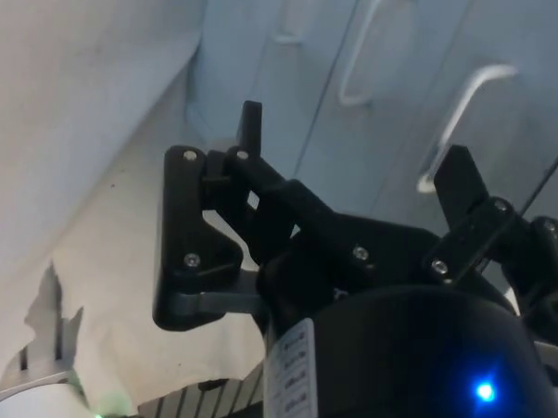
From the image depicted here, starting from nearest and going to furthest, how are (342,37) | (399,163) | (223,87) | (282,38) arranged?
1. (399,163)
2. (342,37)
3. (282,38)
4. (223,87)

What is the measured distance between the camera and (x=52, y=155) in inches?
19.09

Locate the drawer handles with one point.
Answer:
[463, 104]

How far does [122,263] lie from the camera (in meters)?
0.633

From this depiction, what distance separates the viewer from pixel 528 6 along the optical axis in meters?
0.237

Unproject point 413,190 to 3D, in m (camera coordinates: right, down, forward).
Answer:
(0.074, -0.010, 0.309)

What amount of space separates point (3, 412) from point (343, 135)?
53.4 cm

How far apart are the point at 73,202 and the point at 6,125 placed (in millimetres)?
92

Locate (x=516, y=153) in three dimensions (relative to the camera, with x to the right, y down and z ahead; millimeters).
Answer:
(105, -25, 252)

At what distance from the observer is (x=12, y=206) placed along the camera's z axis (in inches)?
19.72

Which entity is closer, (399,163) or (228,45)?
(399,163)

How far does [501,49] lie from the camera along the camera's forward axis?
25.0cm

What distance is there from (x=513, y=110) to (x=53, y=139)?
1.219 ft

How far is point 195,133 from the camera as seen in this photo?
0.553 meters

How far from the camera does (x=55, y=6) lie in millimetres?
416

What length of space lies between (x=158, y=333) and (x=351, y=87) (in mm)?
537

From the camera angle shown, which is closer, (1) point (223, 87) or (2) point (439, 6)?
(2) point (439, 6)

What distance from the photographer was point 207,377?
90.6 cm
